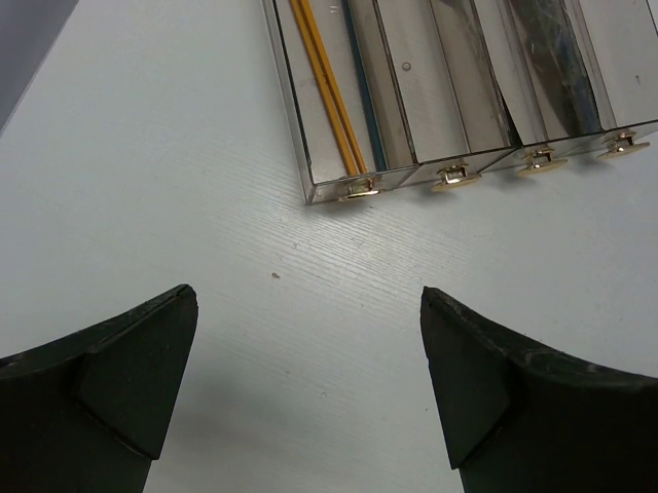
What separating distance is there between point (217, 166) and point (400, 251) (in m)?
0.174

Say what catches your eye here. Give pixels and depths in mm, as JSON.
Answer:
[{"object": "small brass tag", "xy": [360, 188], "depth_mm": 315}, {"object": "dark chopstick", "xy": [367, 101], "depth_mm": 363}]

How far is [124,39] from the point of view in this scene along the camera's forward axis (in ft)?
1.149

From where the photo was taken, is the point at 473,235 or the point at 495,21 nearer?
the point at 473,235

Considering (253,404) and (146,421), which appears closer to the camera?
(146,421)

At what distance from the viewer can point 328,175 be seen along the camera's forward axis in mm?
352

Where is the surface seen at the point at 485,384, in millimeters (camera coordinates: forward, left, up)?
(89, -36, -30)

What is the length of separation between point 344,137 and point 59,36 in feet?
0.860

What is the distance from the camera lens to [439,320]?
12.4cm

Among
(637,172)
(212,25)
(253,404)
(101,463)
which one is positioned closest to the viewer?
(101,463)

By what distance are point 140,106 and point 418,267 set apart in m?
0.278

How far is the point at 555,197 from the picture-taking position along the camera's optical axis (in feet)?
1.228

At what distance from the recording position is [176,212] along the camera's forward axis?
1.105ft

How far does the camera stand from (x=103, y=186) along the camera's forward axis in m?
0.333

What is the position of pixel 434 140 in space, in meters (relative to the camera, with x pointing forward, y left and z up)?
(0.366, -0.103, 0.100)

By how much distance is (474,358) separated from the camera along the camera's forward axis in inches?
3.75

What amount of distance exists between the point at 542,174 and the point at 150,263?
1.181ft

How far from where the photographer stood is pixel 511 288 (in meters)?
0.359
